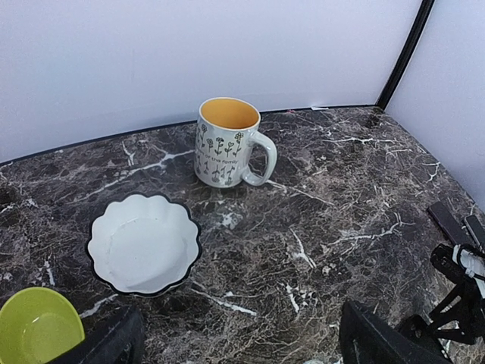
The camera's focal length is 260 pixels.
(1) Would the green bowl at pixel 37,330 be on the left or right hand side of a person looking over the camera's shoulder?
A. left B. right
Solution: A
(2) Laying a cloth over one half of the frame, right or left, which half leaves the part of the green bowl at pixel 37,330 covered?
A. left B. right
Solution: A
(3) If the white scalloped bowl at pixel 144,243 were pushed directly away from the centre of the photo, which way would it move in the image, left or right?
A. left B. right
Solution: A
